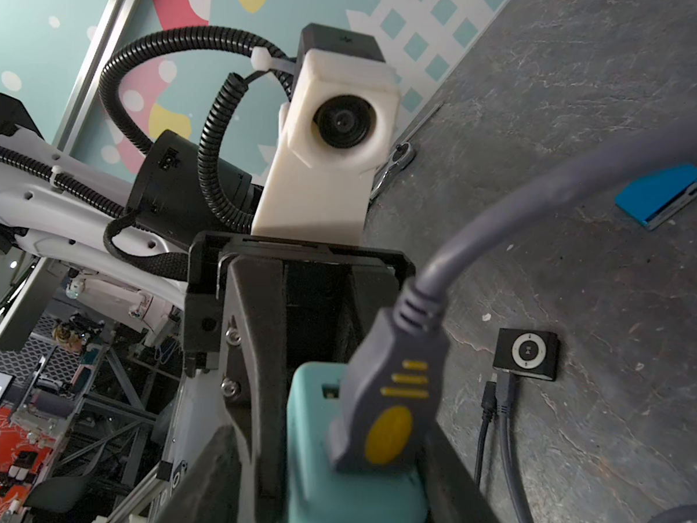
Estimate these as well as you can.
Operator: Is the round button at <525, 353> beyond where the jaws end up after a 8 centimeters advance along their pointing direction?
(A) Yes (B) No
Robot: A
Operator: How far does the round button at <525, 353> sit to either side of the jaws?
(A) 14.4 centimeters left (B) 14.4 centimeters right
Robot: B
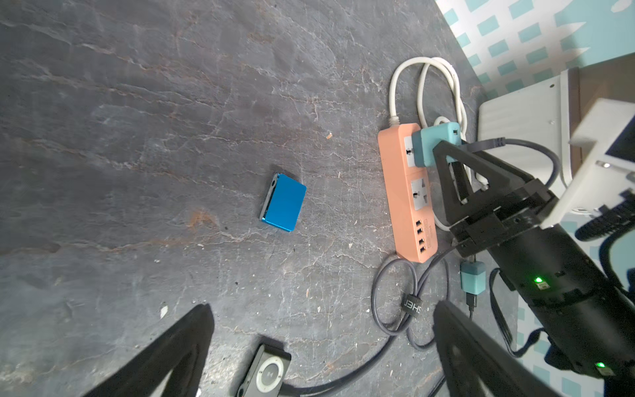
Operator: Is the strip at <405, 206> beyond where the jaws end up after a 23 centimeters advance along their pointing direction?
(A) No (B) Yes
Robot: A
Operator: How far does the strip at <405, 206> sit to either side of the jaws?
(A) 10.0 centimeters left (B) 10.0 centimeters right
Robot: B
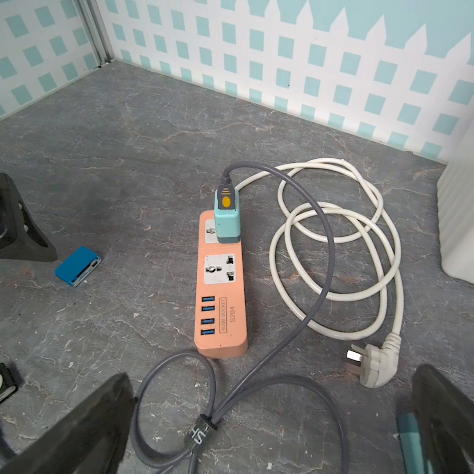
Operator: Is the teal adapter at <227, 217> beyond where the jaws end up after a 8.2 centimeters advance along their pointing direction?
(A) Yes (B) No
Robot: A
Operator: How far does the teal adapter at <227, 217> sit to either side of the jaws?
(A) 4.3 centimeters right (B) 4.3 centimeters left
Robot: B
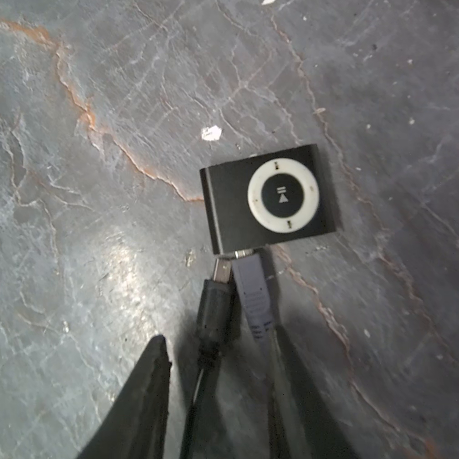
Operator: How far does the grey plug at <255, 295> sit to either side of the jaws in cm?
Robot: 1.4 centimeters right
